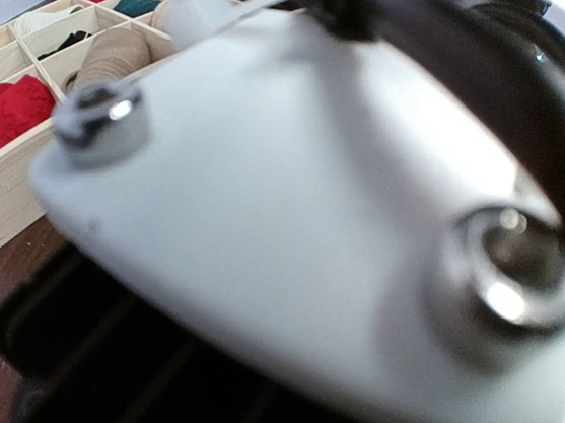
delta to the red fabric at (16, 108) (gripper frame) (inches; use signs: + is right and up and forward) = -7, 3, 4
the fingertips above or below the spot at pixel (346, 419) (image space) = above
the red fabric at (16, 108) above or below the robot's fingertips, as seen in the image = above
